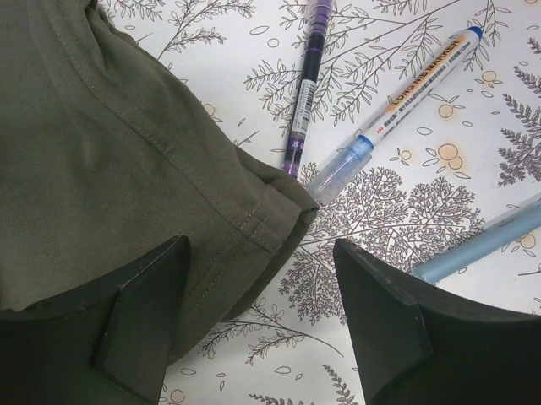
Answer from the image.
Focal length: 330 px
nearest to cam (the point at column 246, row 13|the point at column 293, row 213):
The point at column 293, row 213.
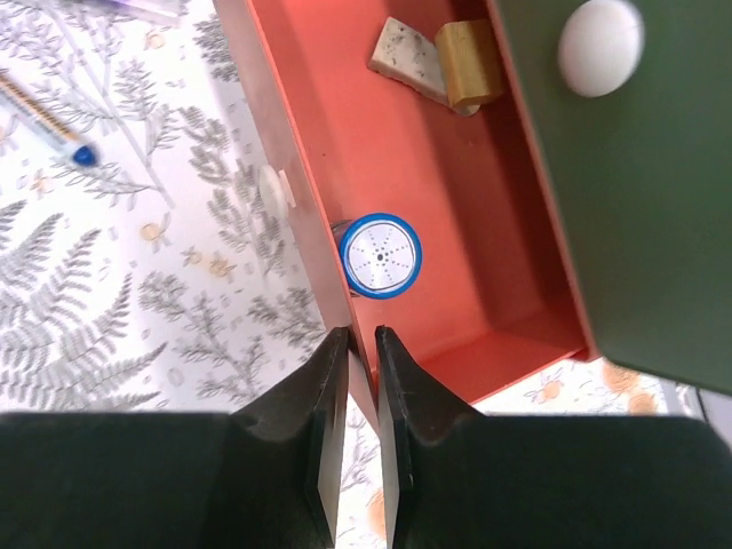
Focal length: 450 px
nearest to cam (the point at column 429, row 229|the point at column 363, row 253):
The point at column 363, row 253.
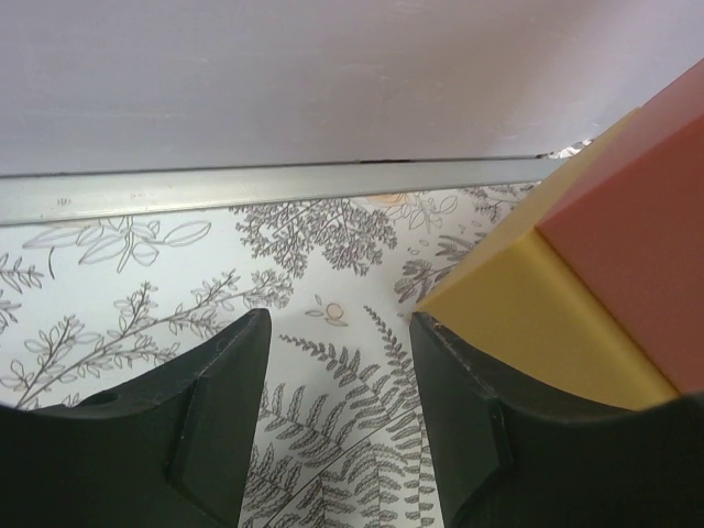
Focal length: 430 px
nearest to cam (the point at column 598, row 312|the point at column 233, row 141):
The point at column 598, row 312.
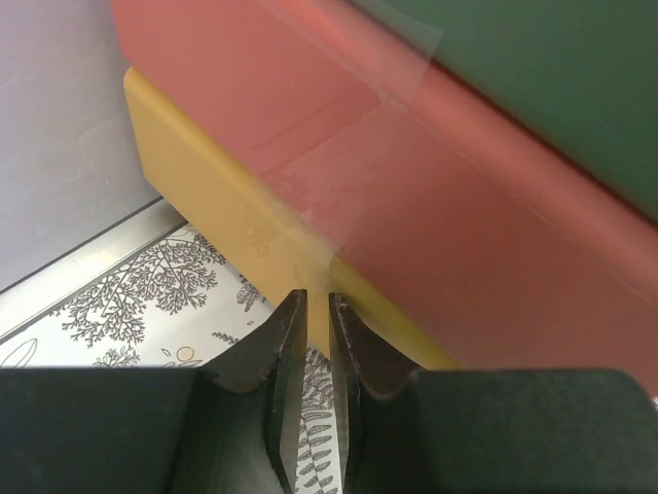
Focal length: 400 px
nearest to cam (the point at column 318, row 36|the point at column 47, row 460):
The point at column 47, row 460.
